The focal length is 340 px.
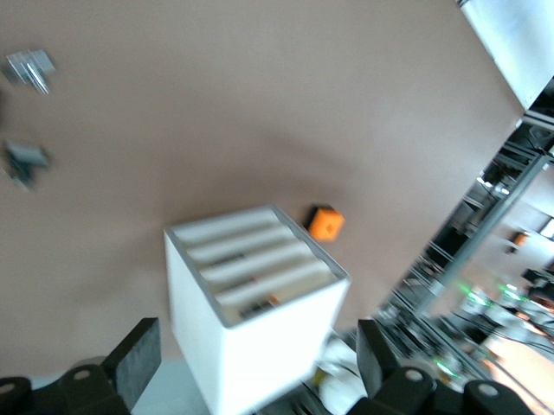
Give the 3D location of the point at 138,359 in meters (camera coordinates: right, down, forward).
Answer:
(-0.054, 0.057, 0.127)

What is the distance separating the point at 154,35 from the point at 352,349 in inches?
38.79

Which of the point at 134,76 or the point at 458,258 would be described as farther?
the point at 458,258

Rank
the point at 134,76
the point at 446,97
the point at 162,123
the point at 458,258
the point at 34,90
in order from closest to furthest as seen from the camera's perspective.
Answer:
the point at 34,90
the point at 134,76
the point at 162,123
the point at 446,97
the point at 458,258

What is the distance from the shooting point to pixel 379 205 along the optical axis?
3.740ft

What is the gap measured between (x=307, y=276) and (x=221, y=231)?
0.744 feet

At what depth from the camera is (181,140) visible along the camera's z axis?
25.01 inches

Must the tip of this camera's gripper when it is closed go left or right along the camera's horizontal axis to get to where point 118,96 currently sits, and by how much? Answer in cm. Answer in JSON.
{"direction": "left", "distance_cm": 25.0}

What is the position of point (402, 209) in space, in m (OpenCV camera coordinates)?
(0.452, -0.006, 1.237)

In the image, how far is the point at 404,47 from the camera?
0.808 metres

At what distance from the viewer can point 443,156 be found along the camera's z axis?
3.904 ft

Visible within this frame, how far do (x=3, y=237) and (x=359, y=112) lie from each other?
0.783 metres

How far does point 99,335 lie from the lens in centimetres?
78.9

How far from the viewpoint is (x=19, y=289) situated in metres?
0.623

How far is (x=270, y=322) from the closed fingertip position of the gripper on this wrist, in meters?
0.445

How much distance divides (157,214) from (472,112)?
1.065 metres

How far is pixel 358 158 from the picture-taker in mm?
943

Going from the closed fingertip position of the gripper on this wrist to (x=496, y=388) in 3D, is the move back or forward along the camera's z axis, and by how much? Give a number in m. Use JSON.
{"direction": "back", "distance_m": 0.069}

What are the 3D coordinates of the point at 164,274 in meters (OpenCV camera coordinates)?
(-0.273, 0.150, 0.795)

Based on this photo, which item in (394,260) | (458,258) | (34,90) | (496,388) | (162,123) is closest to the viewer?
(496,388)

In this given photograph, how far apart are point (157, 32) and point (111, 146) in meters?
0.202

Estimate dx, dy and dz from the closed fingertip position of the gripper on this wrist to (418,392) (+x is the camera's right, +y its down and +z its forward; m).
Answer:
(0.051, -0.009, -0.067)

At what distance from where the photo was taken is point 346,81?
0.769 m

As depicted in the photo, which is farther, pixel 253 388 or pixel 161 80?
pixel 253 388

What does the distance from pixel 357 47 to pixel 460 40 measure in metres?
0.375

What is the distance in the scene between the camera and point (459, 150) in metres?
1.228

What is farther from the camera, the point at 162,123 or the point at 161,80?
the point at 162,123
